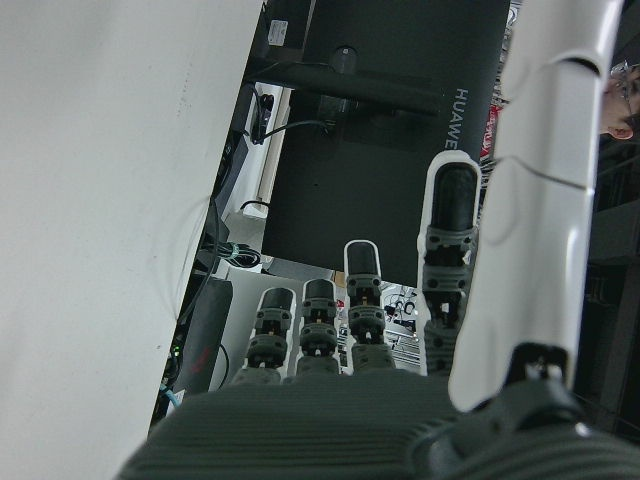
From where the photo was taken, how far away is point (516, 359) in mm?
74

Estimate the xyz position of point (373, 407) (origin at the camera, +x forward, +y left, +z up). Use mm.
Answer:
(87, -10, -31)

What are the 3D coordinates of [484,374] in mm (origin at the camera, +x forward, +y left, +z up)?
(78, -27, -22)

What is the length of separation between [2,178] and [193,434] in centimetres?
25.2

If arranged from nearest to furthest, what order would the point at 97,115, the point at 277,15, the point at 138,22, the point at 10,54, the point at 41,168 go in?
the point at 10,54 < the point at 41,168 < the point at 97,115 < the point at 138,22 < the point at 277,15

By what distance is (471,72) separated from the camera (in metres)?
0.728

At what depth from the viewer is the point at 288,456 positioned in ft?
0.254

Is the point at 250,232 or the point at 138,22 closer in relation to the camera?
the point at 138,22

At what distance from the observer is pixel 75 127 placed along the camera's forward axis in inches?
12.32

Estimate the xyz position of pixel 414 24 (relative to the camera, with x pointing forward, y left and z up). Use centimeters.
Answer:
(75.3, -15.1, 35.6)

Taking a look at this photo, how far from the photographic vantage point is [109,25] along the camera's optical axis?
32.2cm

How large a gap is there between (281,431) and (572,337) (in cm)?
5.1

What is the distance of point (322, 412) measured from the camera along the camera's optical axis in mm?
86

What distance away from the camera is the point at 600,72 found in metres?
0.081

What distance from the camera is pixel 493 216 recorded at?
82mm

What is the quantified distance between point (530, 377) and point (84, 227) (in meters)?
0.346

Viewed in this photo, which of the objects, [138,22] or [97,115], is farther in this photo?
[138,22]

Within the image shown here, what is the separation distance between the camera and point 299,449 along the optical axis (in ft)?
0.256

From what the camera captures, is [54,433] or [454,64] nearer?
[54,433]

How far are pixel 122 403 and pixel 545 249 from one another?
486mm

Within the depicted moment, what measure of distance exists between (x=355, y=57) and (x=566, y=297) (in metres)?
0.755

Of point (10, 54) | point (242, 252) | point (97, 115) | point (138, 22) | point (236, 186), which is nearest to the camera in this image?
point (10, 54)

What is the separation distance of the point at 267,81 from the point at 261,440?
663 millimetres
